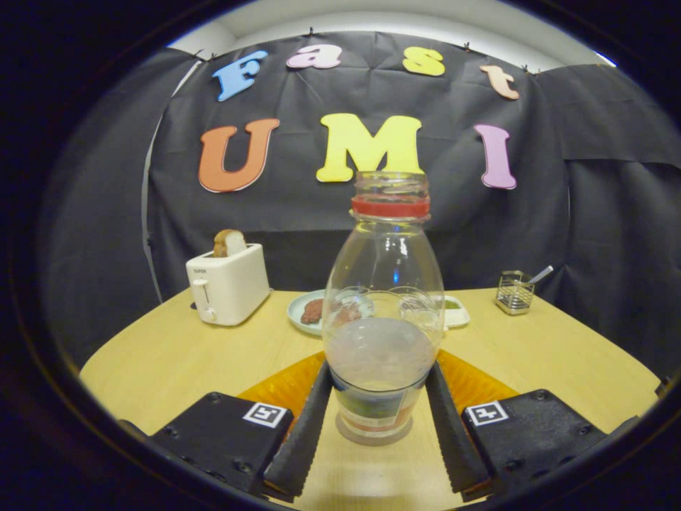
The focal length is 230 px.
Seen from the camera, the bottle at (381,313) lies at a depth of 8.9 cm.
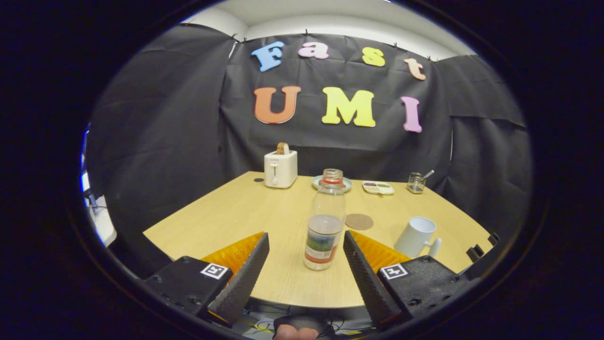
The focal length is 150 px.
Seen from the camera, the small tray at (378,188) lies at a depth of 69.1 cm.
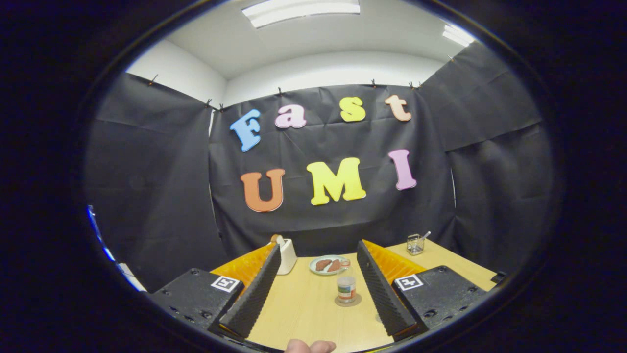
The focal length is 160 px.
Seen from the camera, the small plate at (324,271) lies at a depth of 64.5 cm.
